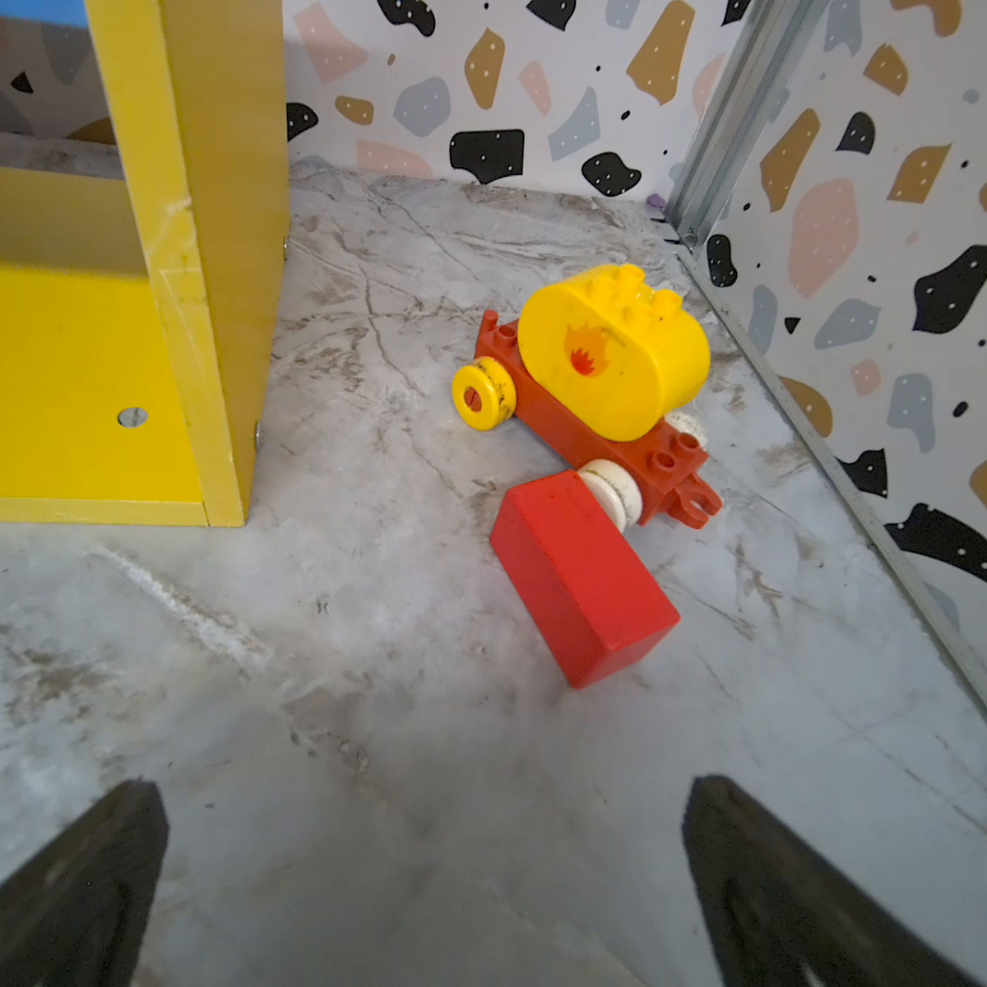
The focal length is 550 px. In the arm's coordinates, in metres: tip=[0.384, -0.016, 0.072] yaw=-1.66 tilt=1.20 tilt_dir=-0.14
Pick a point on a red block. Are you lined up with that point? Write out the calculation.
Red block: at (600, 608)
Where the gripper would land if it went straight down: (397, 874)
Error right in the picture ~ 0.054 m
Error up in the picture ~ 0.059 m
Picture right, in the arm's axes = (cos(yaw), sin(yaw)) = (cos(-1.66), sin(-1.66)) = (-0.089, -0.996)
Picture up, in the arm's axes = (-sin(yaw), cos(yaw)) = (0.996, -0.089)
Move = error right * picture right + error up * picture up = 0.054 * (-0.089, -0.996) + 0.059 * (0.996, -0.089) = (0.054, -0.059) m
New position = tip + move = (0.384, -0.016) + (0.054, -0.059) = (0.438, -0.075) m
Length of the move = sqrt(0.054**2 + (-0.059)**2) = 0.080 m
Lined up (within 0.02 m)? 0.080 >= 0.02, so no
